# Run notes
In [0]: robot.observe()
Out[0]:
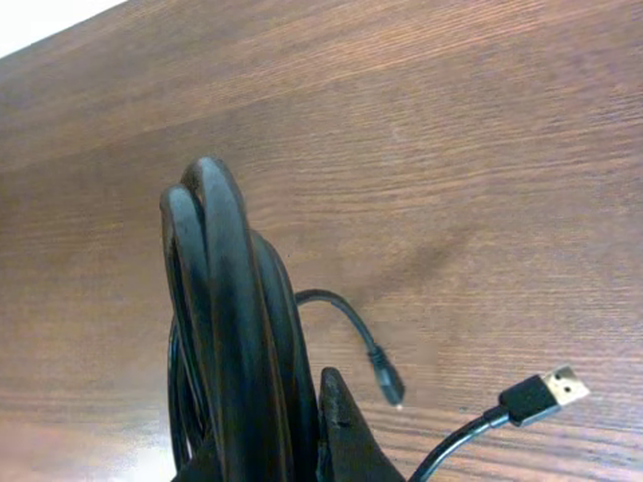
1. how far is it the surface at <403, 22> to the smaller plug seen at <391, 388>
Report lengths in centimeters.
About 25.9 centimetres.
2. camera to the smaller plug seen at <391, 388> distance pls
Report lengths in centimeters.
29.7 centimetres, roughly.
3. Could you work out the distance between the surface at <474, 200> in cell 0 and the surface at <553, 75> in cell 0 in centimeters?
~8.9 centimetres
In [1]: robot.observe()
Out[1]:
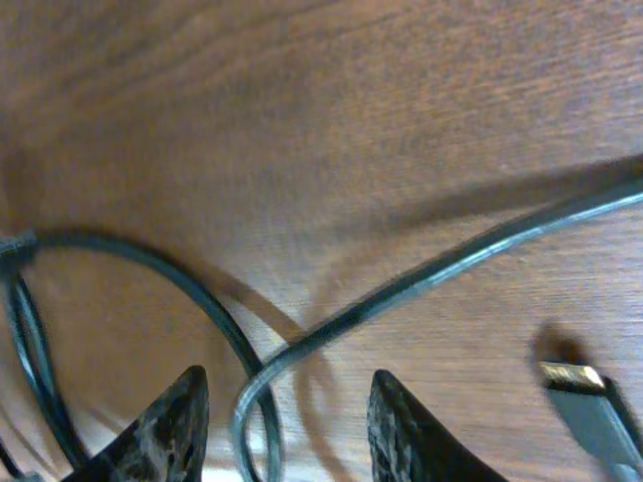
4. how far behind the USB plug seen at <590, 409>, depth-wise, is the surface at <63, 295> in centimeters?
Roughly 6.4 centimetres.
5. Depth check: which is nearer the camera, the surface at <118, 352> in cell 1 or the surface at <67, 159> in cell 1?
That's the surface at <67, 159> in cell 1.
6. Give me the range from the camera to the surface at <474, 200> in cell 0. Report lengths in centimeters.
29.0 centimetres, roughly.
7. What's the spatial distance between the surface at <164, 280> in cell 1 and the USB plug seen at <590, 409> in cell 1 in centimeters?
I get 13.7 centimetres.
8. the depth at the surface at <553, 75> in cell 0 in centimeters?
I'd estimate 27.9 centimetres.
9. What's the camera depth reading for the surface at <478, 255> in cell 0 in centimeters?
It's 28.6 centimetres away.
